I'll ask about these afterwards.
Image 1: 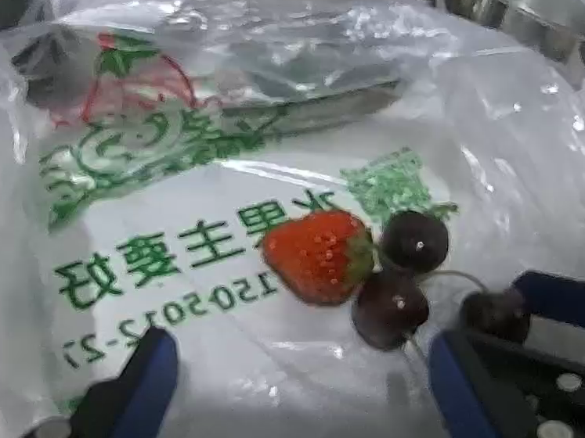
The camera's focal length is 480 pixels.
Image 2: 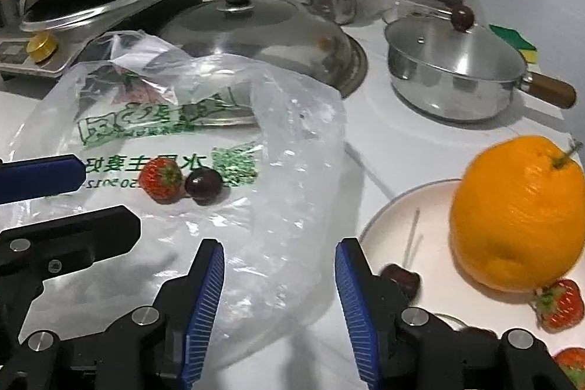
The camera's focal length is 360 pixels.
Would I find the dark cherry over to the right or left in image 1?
right
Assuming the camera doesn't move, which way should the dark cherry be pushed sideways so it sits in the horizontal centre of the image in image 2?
right
